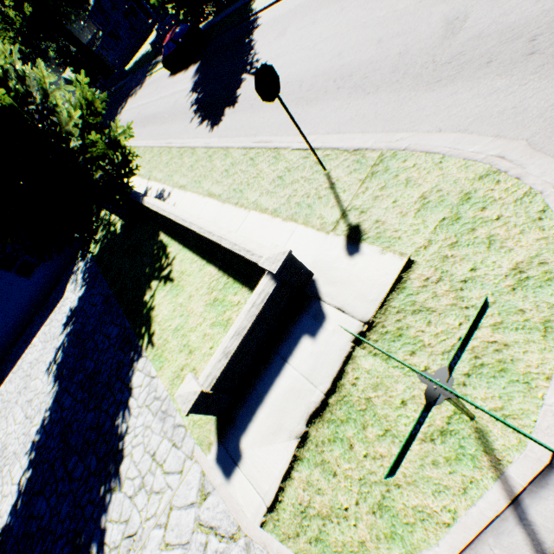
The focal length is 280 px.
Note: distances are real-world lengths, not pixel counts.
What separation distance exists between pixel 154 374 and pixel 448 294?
20.6 feet

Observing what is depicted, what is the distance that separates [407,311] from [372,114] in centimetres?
464

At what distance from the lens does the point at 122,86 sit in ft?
126

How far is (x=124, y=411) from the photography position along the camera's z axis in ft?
21.7

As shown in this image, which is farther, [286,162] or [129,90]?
[129,90]

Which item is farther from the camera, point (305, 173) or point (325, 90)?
point (325, 90)

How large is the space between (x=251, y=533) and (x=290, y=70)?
12.0 meters

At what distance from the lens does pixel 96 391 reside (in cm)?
775

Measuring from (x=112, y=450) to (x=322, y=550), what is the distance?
17.3ft

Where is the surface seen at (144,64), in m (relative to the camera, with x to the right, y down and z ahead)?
(-16.86, -27.14, 35.38)

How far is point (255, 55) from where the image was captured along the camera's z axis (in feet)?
39.8

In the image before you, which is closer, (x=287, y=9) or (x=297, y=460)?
(x=297, y=460)

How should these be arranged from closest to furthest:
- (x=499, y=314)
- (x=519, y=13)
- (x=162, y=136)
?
1. (x=499, y=314)
2. (x=519, y=13)
3. (x=162, y=136)

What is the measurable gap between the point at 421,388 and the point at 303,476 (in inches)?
75.2

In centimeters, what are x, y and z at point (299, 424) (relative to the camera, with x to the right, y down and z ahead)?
(33, 210, 395)

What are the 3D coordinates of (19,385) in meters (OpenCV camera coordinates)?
(-10.71, 4.52, 11.52)

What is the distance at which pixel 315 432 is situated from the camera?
3.78 m

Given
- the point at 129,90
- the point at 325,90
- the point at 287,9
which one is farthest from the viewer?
the point at 129,90

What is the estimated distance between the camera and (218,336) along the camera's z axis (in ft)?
19.2

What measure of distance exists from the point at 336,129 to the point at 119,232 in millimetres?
10578

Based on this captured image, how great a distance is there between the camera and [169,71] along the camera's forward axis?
21.9 m

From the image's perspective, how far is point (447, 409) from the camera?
10.1 feet

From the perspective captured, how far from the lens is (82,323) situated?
10461 mm
